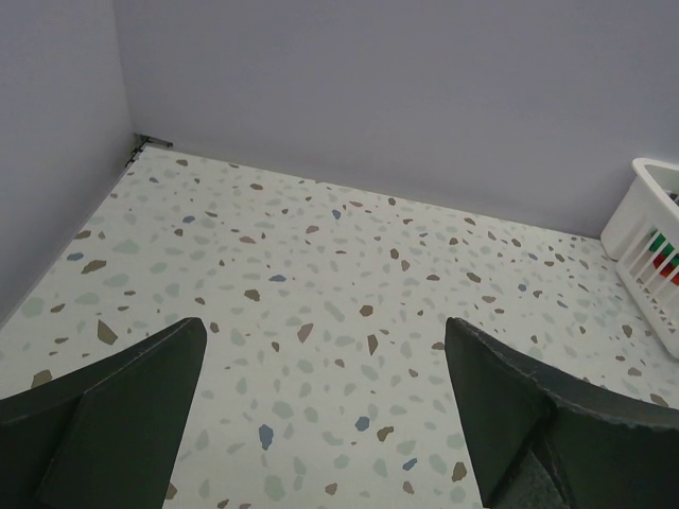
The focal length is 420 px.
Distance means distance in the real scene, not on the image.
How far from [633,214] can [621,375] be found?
0.261 metres

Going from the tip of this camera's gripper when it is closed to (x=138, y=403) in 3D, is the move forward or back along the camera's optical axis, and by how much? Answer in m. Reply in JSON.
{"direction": "back", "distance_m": 0.049}

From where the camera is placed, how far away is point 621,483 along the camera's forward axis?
58 millimetres

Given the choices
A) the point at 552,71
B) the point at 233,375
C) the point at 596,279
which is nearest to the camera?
the point at 233,375

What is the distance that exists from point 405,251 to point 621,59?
1.239 ft

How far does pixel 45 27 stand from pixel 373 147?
416 millimetres

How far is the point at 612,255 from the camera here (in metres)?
0.657

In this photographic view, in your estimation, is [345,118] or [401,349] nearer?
[401,349]

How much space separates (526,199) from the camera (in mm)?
688

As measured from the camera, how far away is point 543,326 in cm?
52.2

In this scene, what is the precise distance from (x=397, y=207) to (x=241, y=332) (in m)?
0.323

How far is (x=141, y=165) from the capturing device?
57.9 cm

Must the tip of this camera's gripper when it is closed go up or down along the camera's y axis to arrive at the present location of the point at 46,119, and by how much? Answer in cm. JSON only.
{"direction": "up", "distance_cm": 17.2}

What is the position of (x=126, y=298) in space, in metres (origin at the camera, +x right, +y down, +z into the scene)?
(-0.226, 0.041, 0.422)

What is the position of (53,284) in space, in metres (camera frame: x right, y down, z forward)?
(-0.297, 0.027, 0.415)

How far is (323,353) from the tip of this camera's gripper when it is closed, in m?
0.287

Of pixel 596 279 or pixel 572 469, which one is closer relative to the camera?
pixel 572 469

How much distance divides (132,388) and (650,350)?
24.85 inches

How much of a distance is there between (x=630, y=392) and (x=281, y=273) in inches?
16.94

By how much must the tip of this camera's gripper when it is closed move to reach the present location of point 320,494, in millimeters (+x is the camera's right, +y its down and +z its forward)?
(-12, 167, 184)

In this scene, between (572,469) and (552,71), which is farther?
(552,71)

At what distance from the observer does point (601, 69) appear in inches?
21.50

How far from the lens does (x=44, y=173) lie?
445 mm

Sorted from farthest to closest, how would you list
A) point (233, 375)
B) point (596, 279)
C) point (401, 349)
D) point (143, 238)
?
1. point (596, 279)
2. point (143, 238)
3. point (401, 349)
4. point (233, 375)

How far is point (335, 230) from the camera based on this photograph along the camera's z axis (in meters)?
0.567

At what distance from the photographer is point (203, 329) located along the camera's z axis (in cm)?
15.0

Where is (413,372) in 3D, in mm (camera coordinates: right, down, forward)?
(70, 120, 433)
